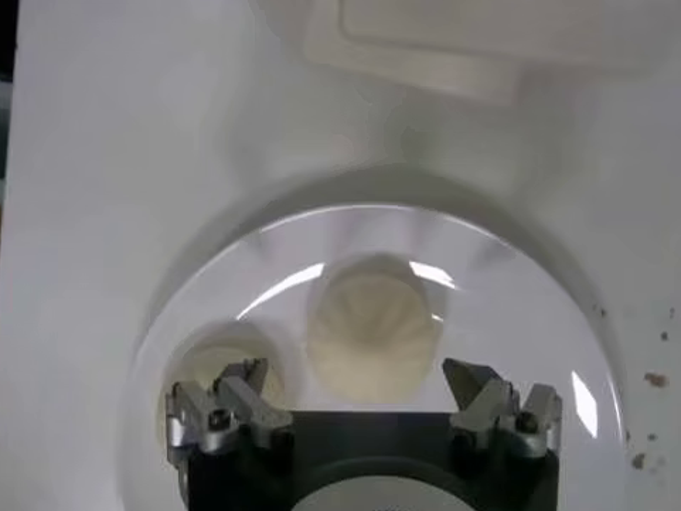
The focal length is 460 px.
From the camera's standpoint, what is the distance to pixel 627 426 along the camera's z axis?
0.31 m

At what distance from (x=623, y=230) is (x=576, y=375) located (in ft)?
0.33

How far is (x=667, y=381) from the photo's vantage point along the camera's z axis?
1.012 feet

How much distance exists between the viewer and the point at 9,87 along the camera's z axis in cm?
76.9

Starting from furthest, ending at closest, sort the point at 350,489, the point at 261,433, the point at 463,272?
the point at 463,272 → the point at 261,433 → the point at 350,489

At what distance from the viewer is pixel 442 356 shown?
0.30m

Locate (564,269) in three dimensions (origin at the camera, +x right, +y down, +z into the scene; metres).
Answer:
(0.146, 0.009, 0.304)

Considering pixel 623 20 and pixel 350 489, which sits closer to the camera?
pixel 350 489

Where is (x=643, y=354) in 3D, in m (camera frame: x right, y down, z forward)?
(0.201, 0.066, 0.307)

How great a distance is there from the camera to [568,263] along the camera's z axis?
30.4 cm

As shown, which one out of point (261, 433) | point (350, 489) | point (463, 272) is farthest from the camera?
point (463, 272)

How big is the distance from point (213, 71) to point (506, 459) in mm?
272

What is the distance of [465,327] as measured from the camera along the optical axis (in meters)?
0.30

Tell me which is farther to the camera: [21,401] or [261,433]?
[21,401]

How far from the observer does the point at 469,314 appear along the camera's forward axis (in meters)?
0.29

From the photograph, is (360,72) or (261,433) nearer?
(261,433)

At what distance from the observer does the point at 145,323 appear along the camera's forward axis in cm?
30.6

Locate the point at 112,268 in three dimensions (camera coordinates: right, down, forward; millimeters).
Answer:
(-151, 8, 304)

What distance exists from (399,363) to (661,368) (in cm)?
17.6

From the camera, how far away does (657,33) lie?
29.4 centimetres

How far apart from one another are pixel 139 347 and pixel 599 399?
29.8 centimetres

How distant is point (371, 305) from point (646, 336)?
18.4 centimetres

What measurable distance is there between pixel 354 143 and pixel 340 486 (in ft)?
0.72
